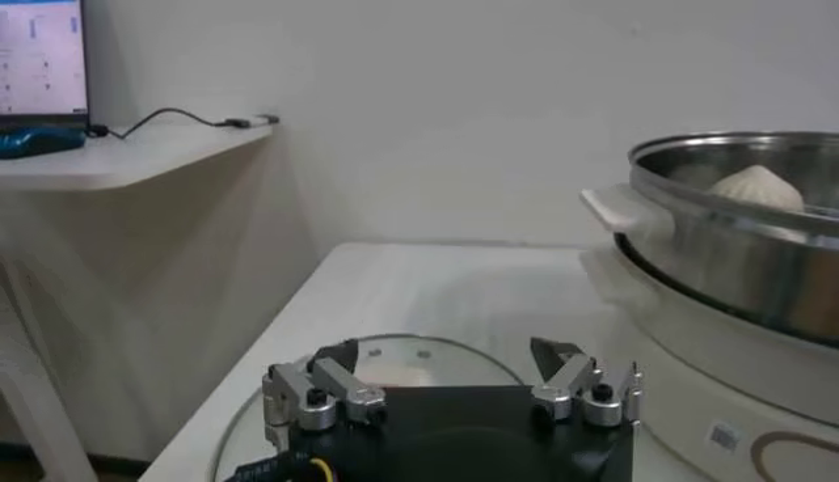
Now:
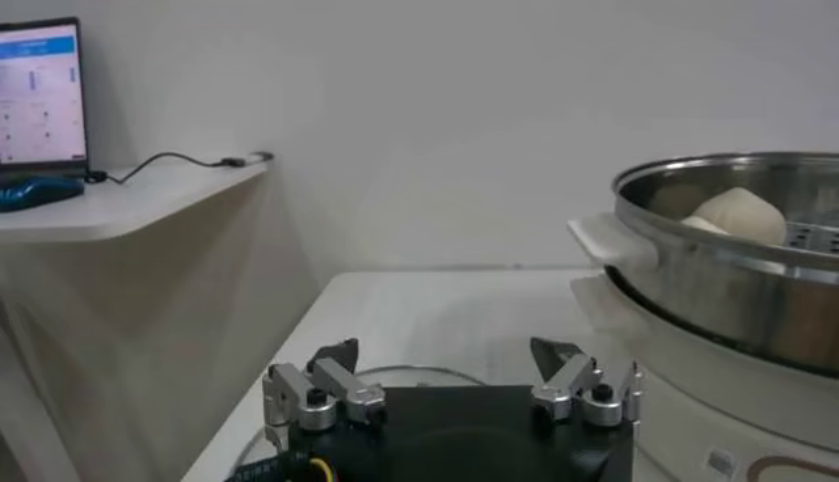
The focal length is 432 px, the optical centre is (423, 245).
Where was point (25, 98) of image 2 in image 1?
[25, 48]
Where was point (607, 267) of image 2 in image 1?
[618, 238]
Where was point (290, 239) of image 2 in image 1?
[293, 205]
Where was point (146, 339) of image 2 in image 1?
[144, 301]
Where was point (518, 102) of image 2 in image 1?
[532, 74]
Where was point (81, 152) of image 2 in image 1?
[83, 106]
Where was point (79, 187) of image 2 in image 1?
[79, 140]
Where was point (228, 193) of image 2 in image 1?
[232, 154]
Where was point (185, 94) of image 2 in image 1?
[190, 51]
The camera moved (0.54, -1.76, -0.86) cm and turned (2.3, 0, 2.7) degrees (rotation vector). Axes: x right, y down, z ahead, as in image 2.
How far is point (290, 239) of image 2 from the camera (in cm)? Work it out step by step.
Same point in image 1: (293, 205)
Lens distortion: small
Without the rotation = (293, 205) rotated by (-2.3, 0, -2.7) degrees = (292, 229)
Parallax in y = 229 − 239 = -10 px
Pixels from centre = 229 − 245 = -16 px
Depth = (focal length × move down − pixels from centre × move ahead) ÷ parallax = (432 × (-1.76) − (-16) × (-0.86)) ÷ (-10) = (-760.32 − 13.76) ÷ (-10) = -774.08 ÷ (-10) = 77.4 cm
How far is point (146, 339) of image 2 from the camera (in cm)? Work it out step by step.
Same point in image 1: (144, 301)
Lens distortion: small
Without the rotation = (144, 301) rotated by (-2.3, 0, -2.7) degrees = (146, 332)
Parallax in y = 332 − 339 = -7 px, too small to triangulate
Depth ≈ 91.8 cm
